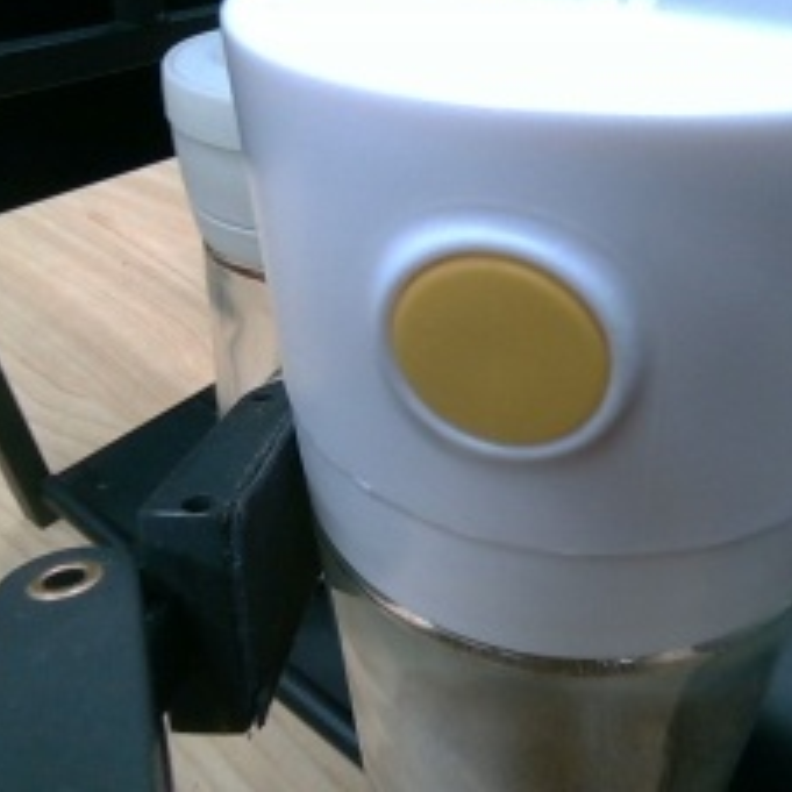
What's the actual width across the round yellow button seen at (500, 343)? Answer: Width-wise, the round yellow button seen at (500, 343) comes in at 1.2cm.
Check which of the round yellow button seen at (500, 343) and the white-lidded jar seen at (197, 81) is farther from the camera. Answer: Of the round yellow button seen at (500, 343) and the white-lidded jar seen at (197, 81), the one sitting further away is the white-lidded jar.
